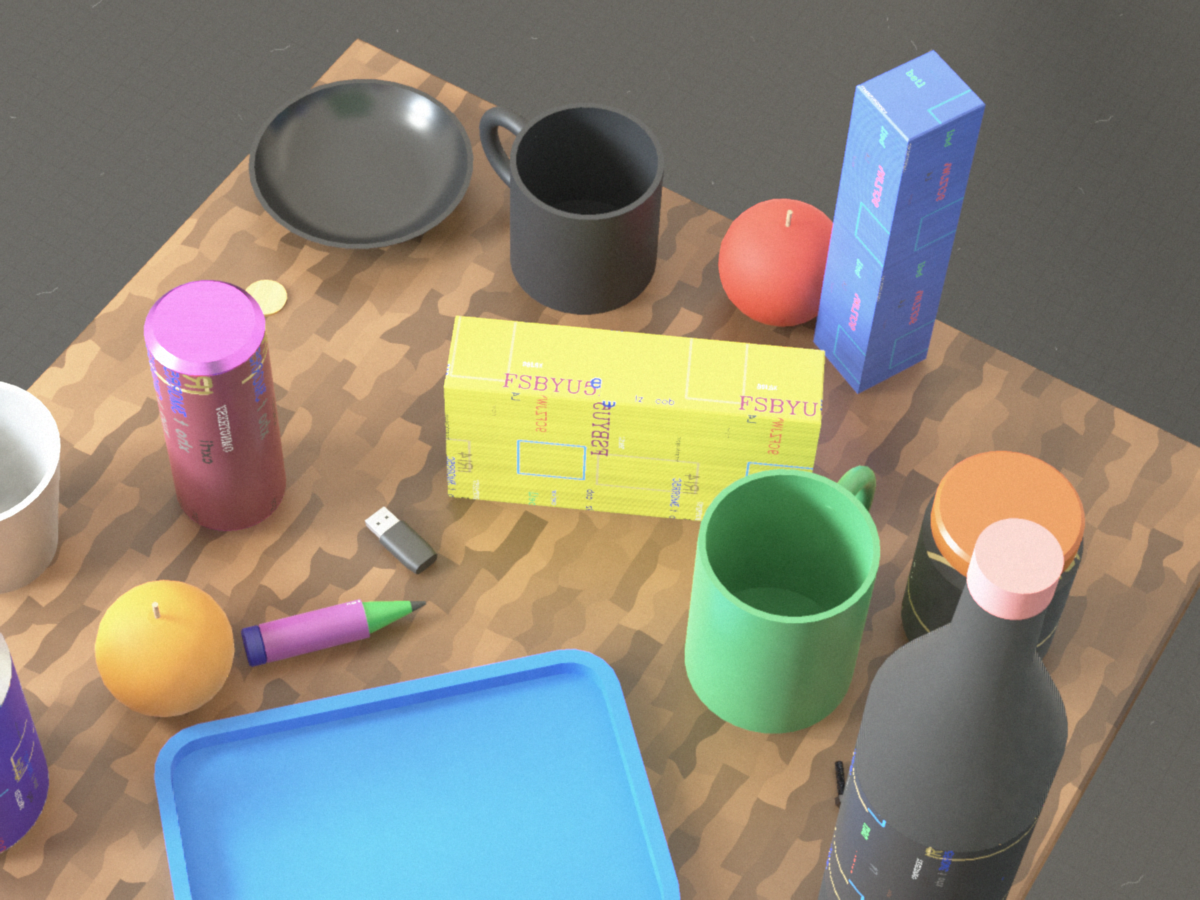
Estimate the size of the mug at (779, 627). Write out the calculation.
Real size ~ 12.4 cm
Endpoints: (767, 732), (798, 470)
Apparent size = sqrt((798 - 767)**2 + (732 - 470)**2) = 264 px
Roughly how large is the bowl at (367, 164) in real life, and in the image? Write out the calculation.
Real size ~ 11.6 cm
Endpoints: (249, 164), (472, 164)
Apparent size = 472 - 249 = 223 px
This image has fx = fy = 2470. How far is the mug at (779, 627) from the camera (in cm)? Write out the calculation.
Depth = focal length * real size / apparent size = 2470 * 12.4 / 264 = 116.0 cm
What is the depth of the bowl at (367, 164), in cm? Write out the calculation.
Depth = focal length * real size / apparent size = 2470 * 11.6 / 223 = 128.5 cm
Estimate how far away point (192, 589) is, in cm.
111.1
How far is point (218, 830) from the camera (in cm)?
109.4
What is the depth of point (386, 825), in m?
1.10
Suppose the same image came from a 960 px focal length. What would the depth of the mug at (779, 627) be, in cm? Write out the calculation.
Depth = focal length * real size / apparent size = 960 * 12.4 / 264 = 45.1 cm
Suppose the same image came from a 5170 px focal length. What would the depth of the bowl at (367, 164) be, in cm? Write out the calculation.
Depth = focal length * real size / apparent size = 5170 * 11.6 / 223 = 268.9 cm
